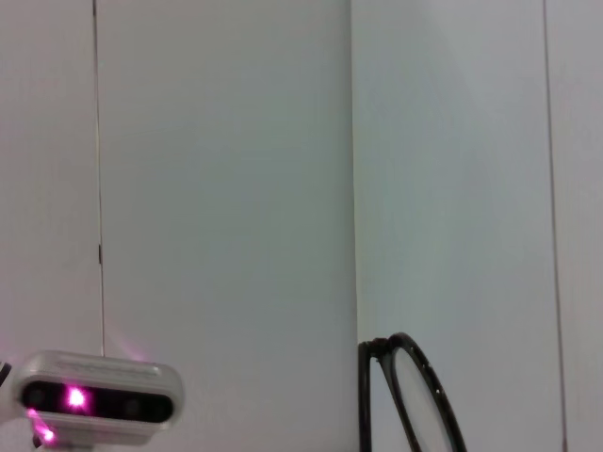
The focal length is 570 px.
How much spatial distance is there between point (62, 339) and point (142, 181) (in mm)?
213

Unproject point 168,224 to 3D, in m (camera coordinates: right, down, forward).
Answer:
(-0.178, -0.004, 0.729)

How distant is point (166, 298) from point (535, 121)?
1.586 ft

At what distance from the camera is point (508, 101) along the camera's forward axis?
614 mm

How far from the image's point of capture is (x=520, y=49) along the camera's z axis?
607mm

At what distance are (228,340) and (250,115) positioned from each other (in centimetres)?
30.2

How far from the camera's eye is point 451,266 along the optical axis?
2.183 ft

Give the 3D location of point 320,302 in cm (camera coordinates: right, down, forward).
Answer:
(1.8, 10.7, 80.6)

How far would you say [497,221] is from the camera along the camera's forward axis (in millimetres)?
618

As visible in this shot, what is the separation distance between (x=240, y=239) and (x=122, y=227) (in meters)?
0.151

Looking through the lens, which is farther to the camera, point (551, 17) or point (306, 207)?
point (306, 207)

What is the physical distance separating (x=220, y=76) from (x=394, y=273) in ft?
1.119

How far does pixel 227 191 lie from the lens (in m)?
0.754

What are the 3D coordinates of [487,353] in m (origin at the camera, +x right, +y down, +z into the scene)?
(0.195, 0.137, 0.624)

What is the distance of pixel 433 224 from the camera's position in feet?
2.263

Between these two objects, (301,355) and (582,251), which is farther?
(301,355)

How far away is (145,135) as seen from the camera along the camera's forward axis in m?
0.715

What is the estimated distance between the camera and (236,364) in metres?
0.768

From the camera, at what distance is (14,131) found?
2.174 feet

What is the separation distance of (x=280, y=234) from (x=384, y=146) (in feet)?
0.606
